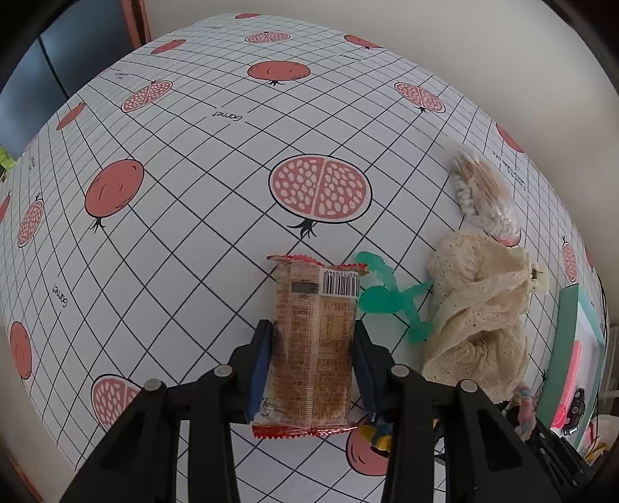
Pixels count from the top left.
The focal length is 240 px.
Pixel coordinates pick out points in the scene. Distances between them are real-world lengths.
Based on this photo, what's the distance between the spot at column 366, row 301 and the spot at column 186, row 310?
around 10.4cm
Checking: how far is the spot at column 384, row 399 from my camera right now?
around 6.6cm
Depth-wise, how much farther is the spot at column 325, row 216 than the spot at column 186, row 310?
around 2.6cm
What's the camera's distance to the spot at column 366, row 301?
around 12.2cm
Estimate how far from the lens the spot at column 222, row 114 is.
around 17.6cm
Work out how far the spot at column 255, row 182 is from the camera's viewpoint.
around 15.7cm
